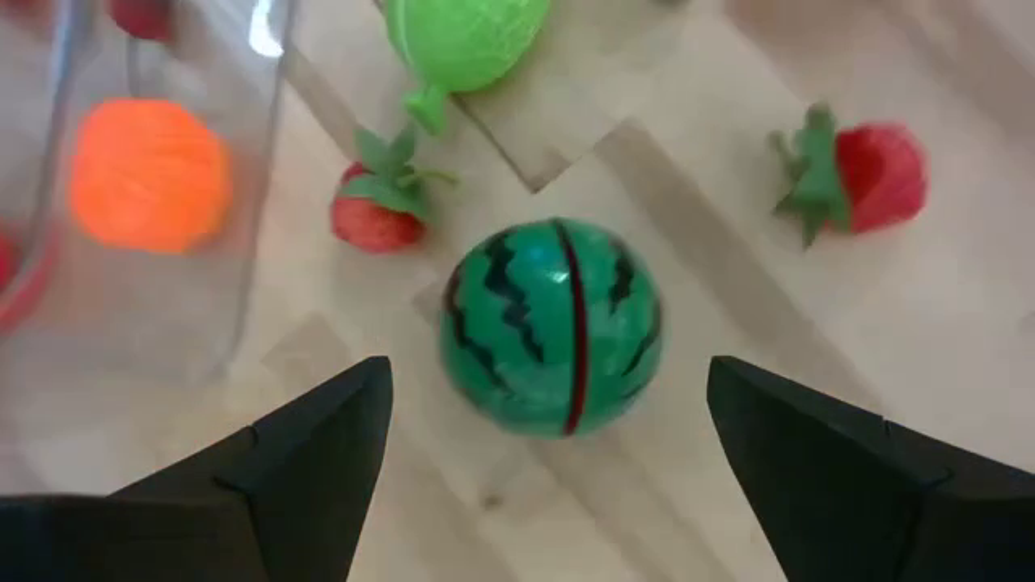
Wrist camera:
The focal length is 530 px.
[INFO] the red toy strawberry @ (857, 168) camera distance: 14.7 cm
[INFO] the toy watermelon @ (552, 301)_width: 5.7 cm
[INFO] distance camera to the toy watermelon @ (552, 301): 12.5 cm
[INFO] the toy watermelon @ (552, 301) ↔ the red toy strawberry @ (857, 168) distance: 9.8 cm
